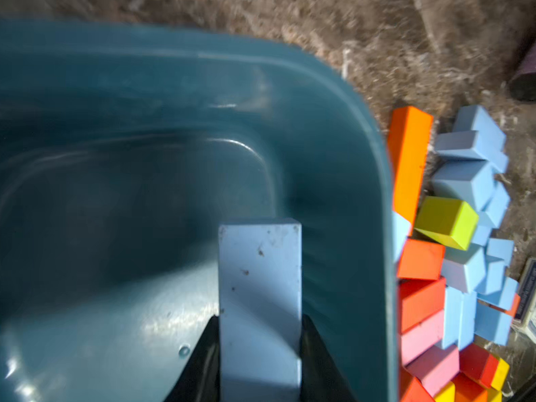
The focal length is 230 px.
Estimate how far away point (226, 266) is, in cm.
7.6
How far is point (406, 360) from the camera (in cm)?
19.5
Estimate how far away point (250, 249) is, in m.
0.076
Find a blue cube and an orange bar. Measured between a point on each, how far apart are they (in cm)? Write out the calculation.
Blue cube: pixel (462, 180), depth ≈ 18.6 cm
Orange bar: pixel (421, 258), depth ≈ 18.9 cm
Offset in the image plane ≈ 6.8 cm
Depth offset = 18.9 − 18.6 = 0.3 cm
Straight-line distance = √(offset in the image plane² + depth offset²) = √(6.8² + 0.3²) = 6.8 cm
